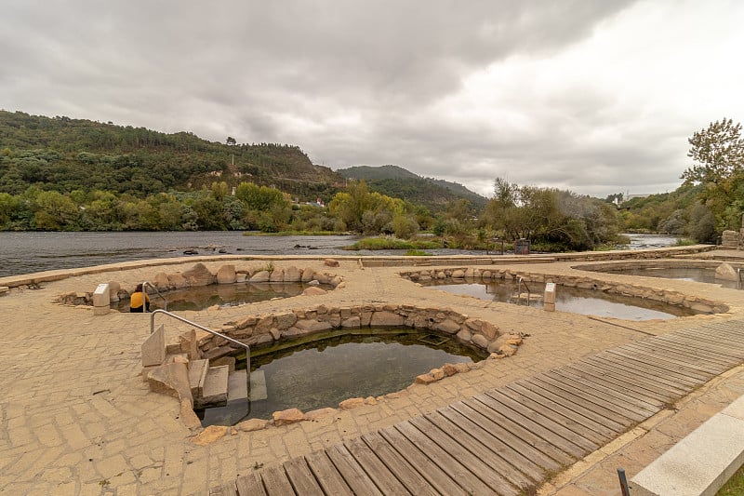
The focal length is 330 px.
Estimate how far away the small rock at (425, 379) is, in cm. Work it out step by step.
Edges: (413, 382), (435, 378)
Actual size ≈ 27.8 cm
Size in the image = √((435 − 413)² + (382 − 378)²) = 22 px
Depth = focal length × actual size / size in the image = 330 × 27.8 / 22 = 417.0 cm
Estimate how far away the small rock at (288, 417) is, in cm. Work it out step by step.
Edges: (271, 420), (304, 413)
Actual size ≈ 33.6 cm
Size in the image = √((304 − 271)² + (420 − 413)²) = 34 px
Depth = focal length × actual size / size in the image = 330 × 33.6 / 34 = 326.1 cm
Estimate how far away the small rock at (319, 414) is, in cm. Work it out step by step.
Edges: (306, 418), (338, 411)
Actual size ≈ 35.0 cm
Size in the image = √((338 − 306)² + (418 − 411)²) = 33 px
Depth = focal length × actual size / size in the image = 330 × 35.0 / 33 = 350.0 cm
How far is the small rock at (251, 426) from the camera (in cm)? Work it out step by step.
Edges: (234, 427), (268, 423)
Actual size ≈ 32.8 cm
Size in the image = √((268 − 234)² + (427 − 423)²) = 34 px
Depth = focal length × actual size / size in the image = 330 × 32.8 / 34 = 318.4 cm
